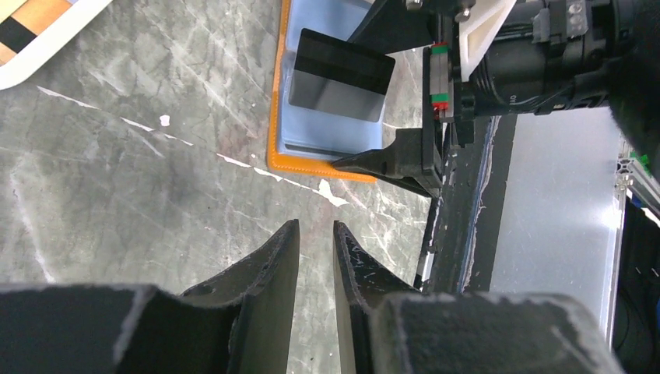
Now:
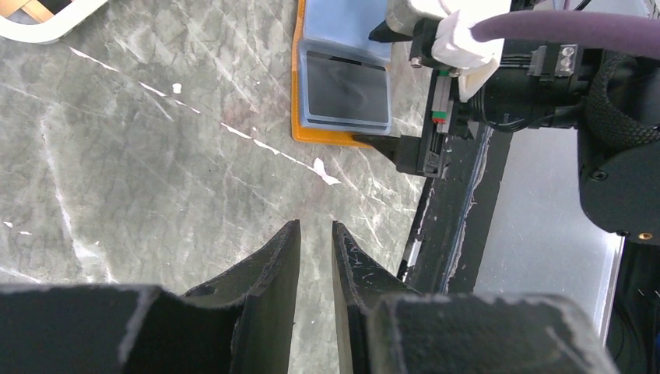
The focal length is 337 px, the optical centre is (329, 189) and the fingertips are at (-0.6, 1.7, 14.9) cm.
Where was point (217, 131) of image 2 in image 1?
[213, 163]
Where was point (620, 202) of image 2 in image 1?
out of view
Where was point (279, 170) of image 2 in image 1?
[284, 197]
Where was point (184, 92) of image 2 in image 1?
[173, 124]
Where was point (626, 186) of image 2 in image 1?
out of view
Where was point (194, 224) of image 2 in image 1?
[196, 268]
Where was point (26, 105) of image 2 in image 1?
out of view
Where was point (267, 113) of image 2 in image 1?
[266, 137]
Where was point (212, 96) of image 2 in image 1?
[205, 125]
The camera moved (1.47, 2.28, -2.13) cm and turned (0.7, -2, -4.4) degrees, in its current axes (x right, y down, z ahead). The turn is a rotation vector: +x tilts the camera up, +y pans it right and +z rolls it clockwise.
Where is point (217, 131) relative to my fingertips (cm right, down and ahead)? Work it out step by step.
In image 1: (213, 163)
Lens distortion: small
With the camera's turn undone = (213, 163) rotated by (-0.7, 2, 4.4) degrees = (228, 159)
Shift in y = 159 - 131 = 28 px
Pixels from centre = 159 - 189 = -30 px
Depth = (focal length * move down - pixels from centre * move ahead) / shift = (337 * 2.28 - (-30) * (-2.13)) / 28 = (768.36 - 63.9) / 28 = 704.46 / 28 = 25.2 cm
Right of the camera = (x - centre x) * depth / focal length = (217 - 329) * 25.2 / 337 = -8.4 cm
Down from the camera = (y - centre y) * depth / focal length = (131 - 189) * 25.2 / 337 = -4.3 cm
Offset = (right, down, depth) - fingertips = (-8.4, -4.3, 25.2) - (-0.6, 1.7, 14.9) = (-7.8, -6.0, 10.3) cm
Between the fingers? no
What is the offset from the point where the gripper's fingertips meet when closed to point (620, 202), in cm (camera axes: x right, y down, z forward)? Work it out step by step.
In image 1: out of view, so can't triangulate
Depth by eye ≈ 13.6 cm
Right of the camera ≈ 11.9 cm
Down from the camera ≈ 0.6 cm
Offset = (right, down, depth) - fingertips = (11.9, 0.6, 13.6) - (-0.6, 1.7, 14.9) = (12.5, -1.1, -1.3) cm
Between the fingers? no
